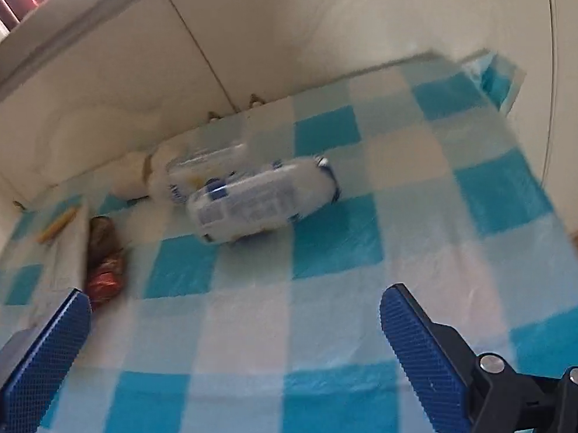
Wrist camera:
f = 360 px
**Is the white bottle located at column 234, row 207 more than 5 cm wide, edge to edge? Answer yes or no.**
No.

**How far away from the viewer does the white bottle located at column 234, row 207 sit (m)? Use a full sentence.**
From the viewpoint of this photo, the white bottle located at column 234, row 207 is 0.218 m away.

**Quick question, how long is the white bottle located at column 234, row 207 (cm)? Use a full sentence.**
The maximum extent of the white bottle located at column 234, row 207 is roughly 9.3 cm.

